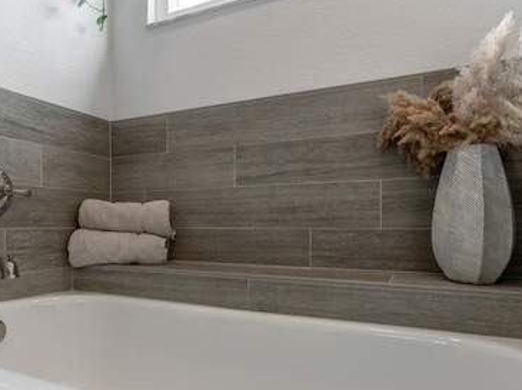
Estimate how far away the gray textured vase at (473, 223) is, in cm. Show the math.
Opposite edges: (475, 144), (474, 284)
Real size ≈ 35.9 cm
Apparent size = √((475 − 474)² + (284 − 144)²) = 140 px
Focal length ≈ 430 px
Distance = focal length × real size ÷ apparent size = 430 × 35.9 ÷ 140 = 110.3 cm
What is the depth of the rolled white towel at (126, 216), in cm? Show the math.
Opposite edges: (77, 217), (170, 219)
Real size ≈ 35.7 cm
Apparent size = √((170 − 77)² + (219 − 217)²) = 93 px
Distance = focal length × real size ÷ apparent size = 430 × 35.7 ÷ 93 = 165.1 cm
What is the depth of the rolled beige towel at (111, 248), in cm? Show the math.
Opposite edges: (66, 248), (169, 247)
Real size ≈ 38.1 cm
Apparent size = √((169 − 66)² + (248 − 247)²) = 103 px
Distance = focal length × real size ÷ apparent size = 430 × 38.1 ÷ 103 = 159.1 cm
